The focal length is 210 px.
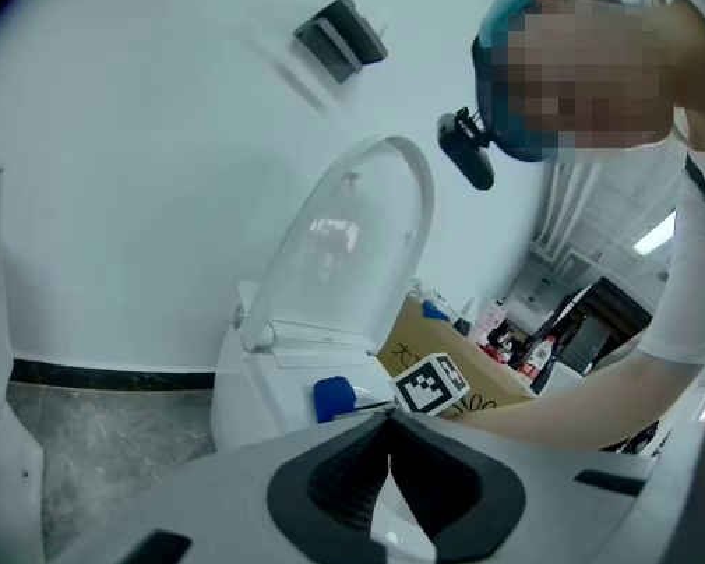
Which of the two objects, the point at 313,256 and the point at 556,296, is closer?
the point at 313,256

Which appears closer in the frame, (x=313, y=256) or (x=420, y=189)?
(x=313, y=256)

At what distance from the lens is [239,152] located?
0.402 m

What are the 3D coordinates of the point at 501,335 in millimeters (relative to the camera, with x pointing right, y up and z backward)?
(3864, -1324, -4553)

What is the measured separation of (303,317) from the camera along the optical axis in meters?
0.456

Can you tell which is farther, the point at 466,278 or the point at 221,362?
the point at 466,278

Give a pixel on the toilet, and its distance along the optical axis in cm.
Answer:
(325, 286), 46.8 cm

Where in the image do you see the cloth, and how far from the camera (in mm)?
(331, 397), 317 mm

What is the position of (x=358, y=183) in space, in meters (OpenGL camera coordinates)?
(0.008, 0.200, -0.418)

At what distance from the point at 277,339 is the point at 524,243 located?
3.376 metres

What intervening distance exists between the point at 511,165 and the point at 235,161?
4.996 feet

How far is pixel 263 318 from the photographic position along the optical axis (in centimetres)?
34.7

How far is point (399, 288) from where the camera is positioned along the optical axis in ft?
1.980

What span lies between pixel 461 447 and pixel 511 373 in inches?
33.59

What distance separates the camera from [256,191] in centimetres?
46.6

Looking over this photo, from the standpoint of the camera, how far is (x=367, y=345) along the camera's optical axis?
591mm

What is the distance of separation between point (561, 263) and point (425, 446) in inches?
170.56

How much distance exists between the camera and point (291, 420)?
0.266 meters

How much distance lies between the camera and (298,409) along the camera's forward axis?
0.296 meters
